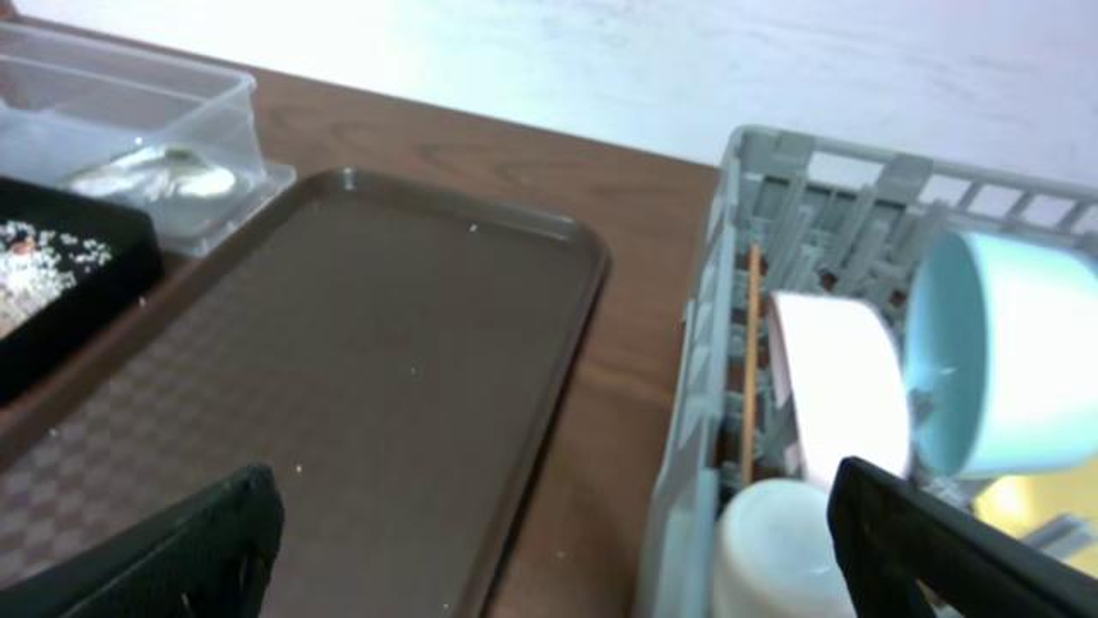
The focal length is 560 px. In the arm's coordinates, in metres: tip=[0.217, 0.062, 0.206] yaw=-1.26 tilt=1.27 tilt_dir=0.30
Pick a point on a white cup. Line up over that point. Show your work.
White cup: pixel (1001, 337)
Spot straight below the gripper: below the picture
Offset right in the picture ~ 0.181 m
Offset up in the picture ~ 0.107 m
Picture right, in the arm's axes = (cos(yaw), sin(yaw)) = (cos(-1.26), sin(-1.26)) = (0.306, -0.952)
Picture up, in the arm's axes = (-sin(yaw), cos(yaw)) = (0.952, 0.306)
Move = offset right * picture right + offset up * picture up = 0.181 * (0.306, -0.952) + 0.107 * (0.952, 0.306) = (0.157, -0.140) m
Goal = tip + move = (0.217, 0.062) + (0.157, -0.140) = (0.374, -0.078) m
Distance to move = sqrt(0.157**2 + (-0.140)**2) = 0.210 m
Lined up before the move (within 0.02 m)? 0.210 >= 0.02, so no
